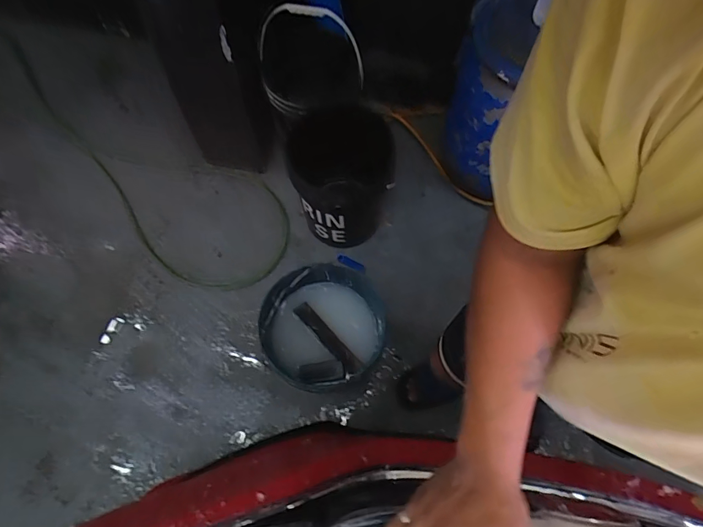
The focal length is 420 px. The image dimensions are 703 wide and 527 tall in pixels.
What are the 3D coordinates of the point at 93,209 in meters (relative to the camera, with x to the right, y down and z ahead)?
(-0.991, -0.209, 1.610)

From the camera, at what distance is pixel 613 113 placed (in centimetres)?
21.2

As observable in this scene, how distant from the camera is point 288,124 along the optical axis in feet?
4.656

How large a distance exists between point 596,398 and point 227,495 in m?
0.532

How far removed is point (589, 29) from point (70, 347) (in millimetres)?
1674

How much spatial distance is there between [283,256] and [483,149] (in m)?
0.732

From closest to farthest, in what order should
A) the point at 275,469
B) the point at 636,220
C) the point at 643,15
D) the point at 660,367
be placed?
the point at 643,15 → the point at 636,220 → the point at 660,367 → the point at 275,469

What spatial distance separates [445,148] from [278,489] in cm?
134.3

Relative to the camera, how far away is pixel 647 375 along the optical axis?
0.311 m

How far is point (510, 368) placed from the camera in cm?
40.7

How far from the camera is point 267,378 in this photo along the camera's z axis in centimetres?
124.9

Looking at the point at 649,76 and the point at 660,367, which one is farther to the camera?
the point at 660,367

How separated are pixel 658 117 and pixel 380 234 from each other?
1272 millimetres

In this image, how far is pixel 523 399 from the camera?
0.409m

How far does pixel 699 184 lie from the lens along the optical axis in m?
0.201

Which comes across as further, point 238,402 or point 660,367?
point 238,402

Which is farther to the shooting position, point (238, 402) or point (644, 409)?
point (238, 402)

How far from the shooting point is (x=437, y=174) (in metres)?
1.594

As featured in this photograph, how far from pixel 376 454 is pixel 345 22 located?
1.129 m

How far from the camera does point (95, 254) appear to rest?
1.525 m

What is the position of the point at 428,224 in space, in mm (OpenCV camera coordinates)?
(278, -143, 1518)

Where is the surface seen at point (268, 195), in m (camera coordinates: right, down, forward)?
(-0.321, -0.266, 1.619)

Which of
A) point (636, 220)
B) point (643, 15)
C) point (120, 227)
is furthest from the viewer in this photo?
point (120, 227)
